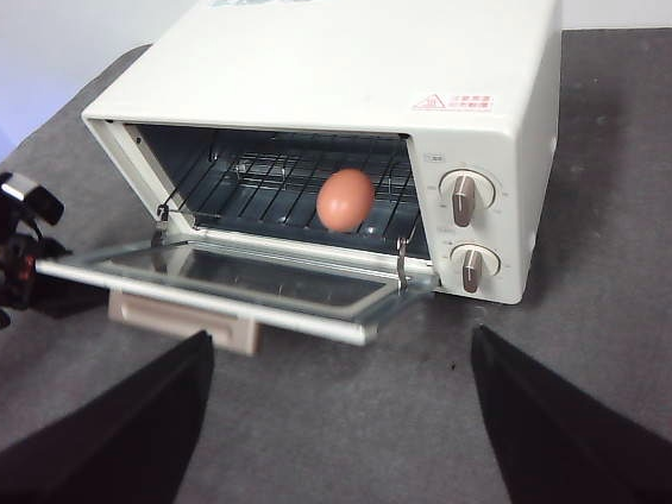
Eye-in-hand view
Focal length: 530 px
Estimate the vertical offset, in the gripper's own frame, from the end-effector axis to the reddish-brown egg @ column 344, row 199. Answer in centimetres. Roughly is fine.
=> Move the gripper 7 centimetres down.
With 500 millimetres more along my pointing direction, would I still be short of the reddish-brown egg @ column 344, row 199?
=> no
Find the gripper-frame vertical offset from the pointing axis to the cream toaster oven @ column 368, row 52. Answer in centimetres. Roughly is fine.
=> The gripper should go 4 centimetres up.
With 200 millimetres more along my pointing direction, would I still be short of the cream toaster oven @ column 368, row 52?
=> yes
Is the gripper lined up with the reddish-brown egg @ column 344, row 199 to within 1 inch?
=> no
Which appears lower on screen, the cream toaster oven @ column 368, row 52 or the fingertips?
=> The fingertips are lower in the picture.
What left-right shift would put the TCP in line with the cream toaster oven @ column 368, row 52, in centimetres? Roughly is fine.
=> It's 2 centimetres to the right.
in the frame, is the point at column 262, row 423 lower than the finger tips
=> Yes.
